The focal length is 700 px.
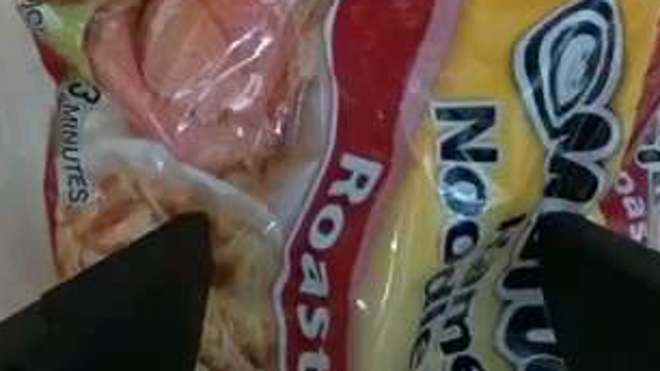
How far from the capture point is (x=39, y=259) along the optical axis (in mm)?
140

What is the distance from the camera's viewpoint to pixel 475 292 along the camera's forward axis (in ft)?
0.326

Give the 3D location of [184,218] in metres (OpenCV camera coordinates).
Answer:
(-0.021, 0.005, 0.099)

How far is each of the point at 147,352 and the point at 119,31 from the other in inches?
1.81

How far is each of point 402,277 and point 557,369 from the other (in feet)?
0.094

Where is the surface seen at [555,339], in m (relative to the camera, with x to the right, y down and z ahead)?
(0.033, 0.022, 0.104)

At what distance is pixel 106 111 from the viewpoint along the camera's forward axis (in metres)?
0.100

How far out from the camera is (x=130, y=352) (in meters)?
0.074

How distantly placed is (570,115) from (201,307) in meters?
0.058

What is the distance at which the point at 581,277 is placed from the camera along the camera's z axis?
9.4cm

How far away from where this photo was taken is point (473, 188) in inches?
3.65

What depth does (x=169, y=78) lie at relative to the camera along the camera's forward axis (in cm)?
9.7

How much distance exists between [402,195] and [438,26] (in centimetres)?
2.3

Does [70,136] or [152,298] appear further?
[70,136]

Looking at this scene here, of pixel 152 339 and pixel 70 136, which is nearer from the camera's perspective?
pixel 152 339

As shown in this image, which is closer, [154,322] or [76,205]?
[154,322]

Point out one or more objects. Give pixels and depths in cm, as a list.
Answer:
- red noodle packet (346, 182): 9.4 cm

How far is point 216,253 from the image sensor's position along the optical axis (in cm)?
10.0
